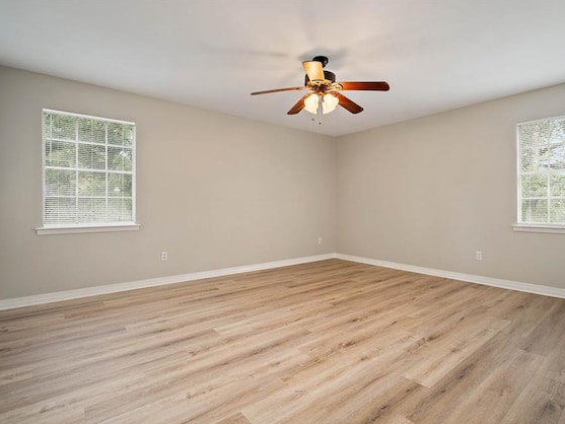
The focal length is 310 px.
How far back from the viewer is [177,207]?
15.2ft

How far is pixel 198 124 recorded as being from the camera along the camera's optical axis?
4834mm

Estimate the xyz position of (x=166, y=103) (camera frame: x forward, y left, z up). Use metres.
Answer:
(4.56, 1.67, 1.57)

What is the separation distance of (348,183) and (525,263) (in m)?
3.36

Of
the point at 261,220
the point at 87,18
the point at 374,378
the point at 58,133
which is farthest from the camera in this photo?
the point at 261,220

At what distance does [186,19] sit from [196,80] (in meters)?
1.24

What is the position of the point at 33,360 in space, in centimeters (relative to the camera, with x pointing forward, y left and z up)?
(236, 182, -109)

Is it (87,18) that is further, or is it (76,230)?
(76,230)

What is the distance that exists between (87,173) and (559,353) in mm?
5166

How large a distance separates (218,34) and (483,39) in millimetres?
2389

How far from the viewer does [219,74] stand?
358cm

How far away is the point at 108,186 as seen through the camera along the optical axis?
4.17 meters

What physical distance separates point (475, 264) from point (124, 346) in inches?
180

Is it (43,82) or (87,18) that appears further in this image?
(43,82)

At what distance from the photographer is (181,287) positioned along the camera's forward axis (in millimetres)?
4328

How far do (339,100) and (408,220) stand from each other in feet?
9.84

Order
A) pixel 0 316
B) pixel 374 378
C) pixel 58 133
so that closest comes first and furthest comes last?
pixel 374 378 < pixel 0 316 < pixel 58 133

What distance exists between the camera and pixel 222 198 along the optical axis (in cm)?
510

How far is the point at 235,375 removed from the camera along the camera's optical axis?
81.7 inches

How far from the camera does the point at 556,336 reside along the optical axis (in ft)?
8.41

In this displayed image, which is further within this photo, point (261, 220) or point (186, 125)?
point (261, 220)

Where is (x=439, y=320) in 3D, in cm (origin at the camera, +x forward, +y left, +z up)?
(297, -157, -107)

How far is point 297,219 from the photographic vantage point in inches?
239
